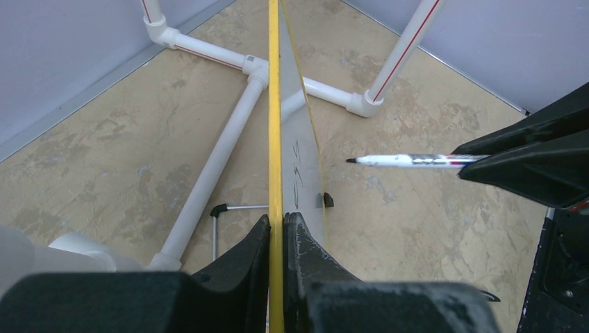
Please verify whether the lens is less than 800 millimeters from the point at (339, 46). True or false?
True.

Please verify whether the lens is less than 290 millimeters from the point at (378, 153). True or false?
False.

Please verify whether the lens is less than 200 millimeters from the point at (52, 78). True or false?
False.

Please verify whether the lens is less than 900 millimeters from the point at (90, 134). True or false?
True.

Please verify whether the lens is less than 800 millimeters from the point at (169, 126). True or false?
True.

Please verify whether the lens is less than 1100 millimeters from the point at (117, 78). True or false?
True.

